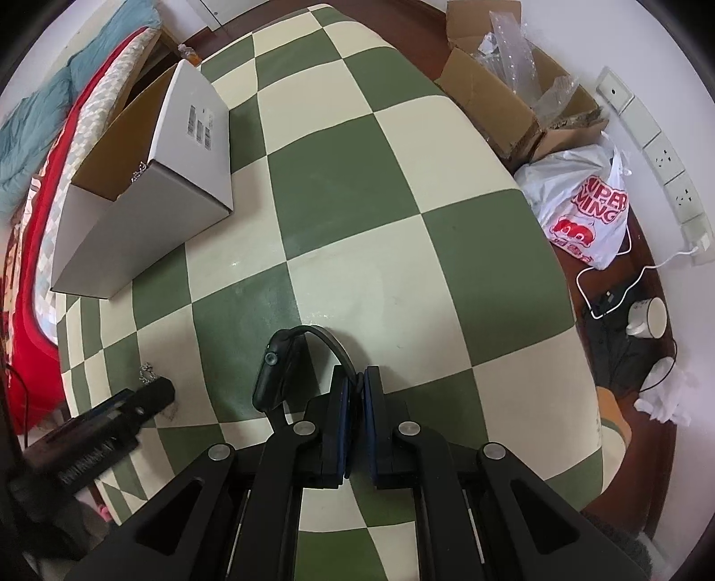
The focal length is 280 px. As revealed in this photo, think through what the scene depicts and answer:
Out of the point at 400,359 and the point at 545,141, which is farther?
the point at 545,141

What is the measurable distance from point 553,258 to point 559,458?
4.28 inches

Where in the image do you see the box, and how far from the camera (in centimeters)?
[148, 201], 10.9 centimeters

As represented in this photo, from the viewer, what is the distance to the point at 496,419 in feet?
0.37

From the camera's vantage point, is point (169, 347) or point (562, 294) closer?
point (562, 294)

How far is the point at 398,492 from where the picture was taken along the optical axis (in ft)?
0.39

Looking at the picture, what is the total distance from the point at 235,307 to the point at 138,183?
8.9 centimetres

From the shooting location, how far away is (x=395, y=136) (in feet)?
0.45

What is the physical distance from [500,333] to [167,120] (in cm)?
20.2

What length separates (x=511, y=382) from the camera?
4.47 inches

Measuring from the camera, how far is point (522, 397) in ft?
0.36

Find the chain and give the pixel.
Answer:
[146, 372]

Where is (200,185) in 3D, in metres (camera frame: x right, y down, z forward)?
(-0.084, -0.064, 0.122)

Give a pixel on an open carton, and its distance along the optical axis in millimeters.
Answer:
[505, 103], 377 millimeters

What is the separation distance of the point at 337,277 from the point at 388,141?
0.09m

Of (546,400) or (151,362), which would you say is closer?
(546,400)

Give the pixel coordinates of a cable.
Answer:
(635, 282)

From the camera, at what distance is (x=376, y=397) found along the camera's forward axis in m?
0.09

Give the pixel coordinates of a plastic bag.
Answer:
[586,210]

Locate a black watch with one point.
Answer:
[279,367]

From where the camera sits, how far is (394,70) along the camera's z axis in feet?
0.47

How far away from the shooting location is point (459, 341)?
12.1cm

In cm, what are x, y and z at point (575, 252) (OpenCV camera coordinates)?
(47.0, -10.9, 44.2)
